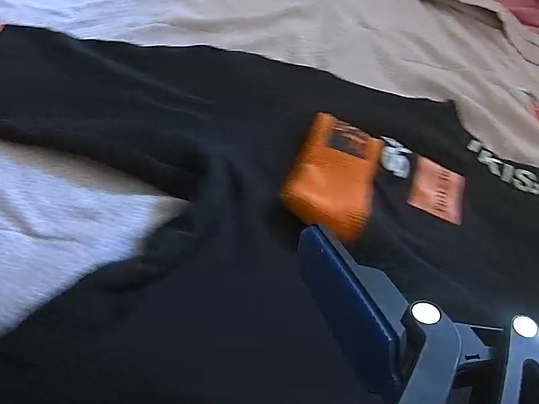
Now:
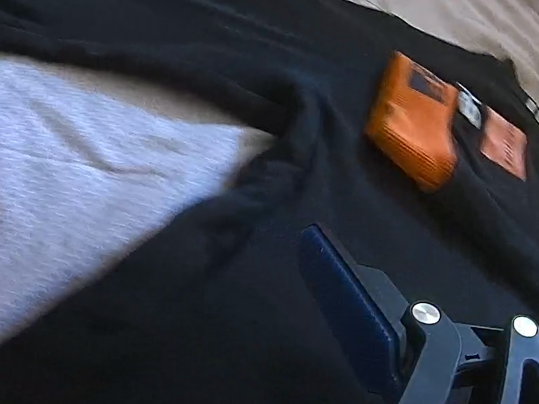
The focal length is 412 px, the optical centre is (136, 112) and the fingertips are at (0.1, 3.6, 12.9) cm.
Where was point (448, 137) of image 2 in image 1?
[366, 192]
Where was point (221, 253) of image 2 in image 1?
[120, 310]
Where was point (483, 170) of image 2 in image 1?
[406, 221]
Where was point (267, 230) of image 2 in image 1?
[163, 290]
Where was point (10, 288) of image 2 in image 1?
out of view
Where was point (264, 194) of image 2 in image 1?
[161, 259]
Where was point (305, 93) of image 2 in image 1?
[215, 163]
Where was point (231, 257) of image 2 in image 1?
[130, 313]
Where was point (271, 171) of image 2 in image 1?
[169, 239]
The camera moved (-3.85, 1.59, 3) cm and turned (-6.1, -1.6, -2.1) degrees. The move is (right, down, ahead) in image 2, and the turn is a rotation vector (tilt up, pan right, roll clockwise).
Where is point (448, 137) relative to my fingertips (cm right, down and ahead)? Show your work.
Same point in image 1: (366, 192)
Lens distortion: too large to triangulate
Depth: about 19.0 cm
Right of the camera: about 18.3 cm
Down from the camera: about 1.4 cm
Offset = (right, down, depth) - fingertips = (18.3, 1.4, 19.0) - (0.1, 3.6, 12.9) = (18.2, -2.2, 6.1) cm
Between the fingers? no
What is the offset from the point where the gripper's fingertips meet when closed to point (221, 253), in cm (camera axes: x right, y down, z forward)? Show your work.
Same point in image 1: (120, 310)
Lens distortion: too large to triangulate
Depth: about 14.6 cm
Right of the camera: about 3.2 cm
Down from the camera: about 5.3 cm
Offset = (right, down, depth) - fingertips = (3.2, 5.3, 14.6) - (0.1, 3.6, 12.9) = (3.1, 1.7, 1.7) cm
Between the fingers? no
